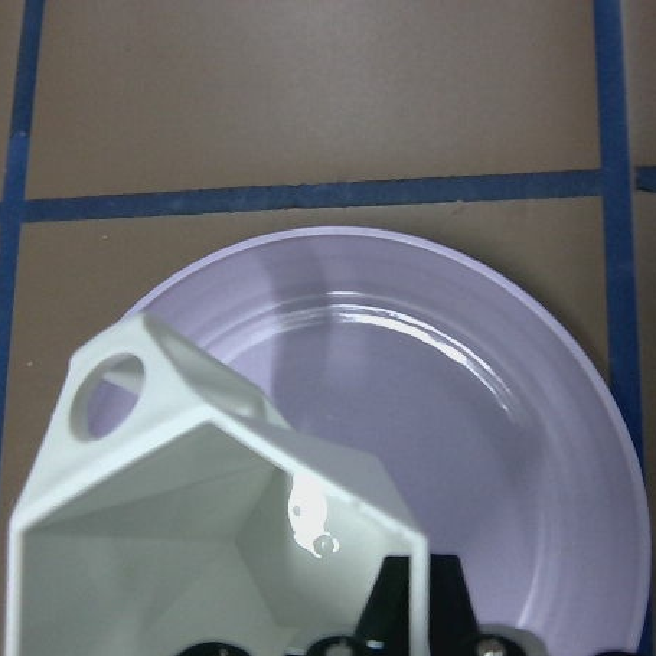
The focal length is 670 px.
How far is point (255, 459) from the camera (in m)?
0.19
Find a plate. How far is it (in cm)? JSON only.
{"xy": [391, 346], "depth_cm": 23.5}
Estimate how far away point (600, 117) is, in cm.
24.2
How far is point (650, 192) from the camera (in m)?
0.23
